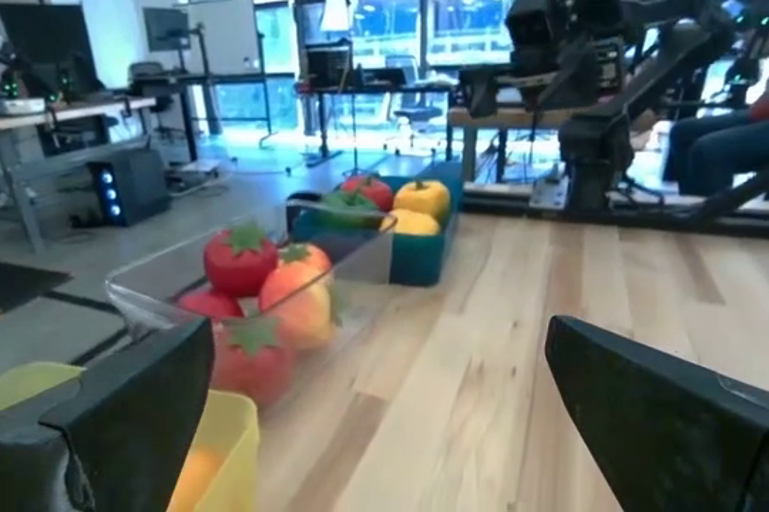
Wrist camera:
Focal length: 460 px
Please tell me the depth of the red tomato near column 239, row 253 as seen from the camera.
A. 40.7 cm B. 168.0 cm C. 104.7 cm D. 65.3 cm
A. 40.7 cm
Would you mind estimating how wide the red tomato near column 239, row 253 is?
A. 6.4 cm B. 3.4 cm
A. 6.4 cm
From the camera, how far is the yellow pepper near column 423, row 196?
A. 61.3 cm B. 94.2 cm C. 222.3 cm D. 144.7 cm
A. 61.3 cm
